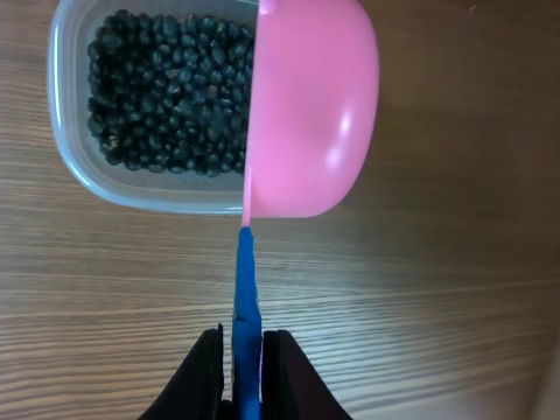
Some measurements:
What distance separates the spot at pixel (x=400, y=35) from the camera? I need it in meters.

Roughly 0.305 m from the viewpoint.

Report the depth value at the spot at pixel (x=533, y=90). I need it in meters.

Maybe 0.374 m.

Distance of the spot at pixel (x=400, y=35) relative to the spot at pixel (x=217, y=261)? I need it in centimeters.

I'd say 22.9 cm.

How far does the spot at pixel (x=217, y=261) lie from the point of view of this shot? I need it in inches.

The camera is 11.7 in from the spot at pixel (x=217, y=261).

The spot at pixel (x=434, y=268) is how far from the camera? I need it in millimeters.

About 388 mm from the camera.

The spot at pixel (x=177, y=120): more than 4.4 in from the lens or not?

Yes.

